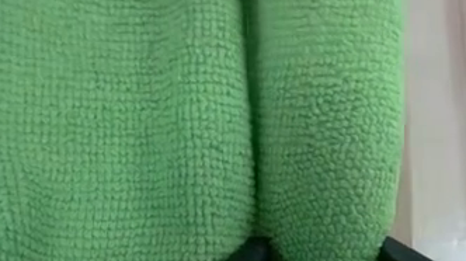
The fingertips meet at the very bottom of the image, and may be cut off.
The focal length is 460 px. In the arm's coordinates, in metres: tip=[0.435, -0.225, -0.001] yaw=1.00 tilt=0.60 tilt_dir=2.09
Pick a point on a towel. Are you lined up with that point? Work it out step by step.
Towel: at (327, 239)
Going straight down, the gripper lands at: (315, 259)
Error right in the image ≈ -0.001 m
Error up in the image ≈ 0.004 m
Image right, in the arm's axes = (cos(yaw), sin(yaw)) = (cos(1.00), sin(1.00)) = (0.540, 0.841)
Image up, in the arm's axes = (-sin(yaw), cos(yaw)) = (-0.841, 0.540)
Move = error right * image right + error up * image up = -0.001 * (0.540, 0.841) + 0.004 * (-0.841, 0.540) = (-0.004, 0.001) m
Goal = tip + move = (0.435, -0.225) + (-0.004, 0.001) = (0.431, -0.224) m
Distance to move = sqrt((-0.004)^2 + 0.001^2) = 0.004 m
Lined up (within 0.02 m)? 0.004 < 0.02, so yes
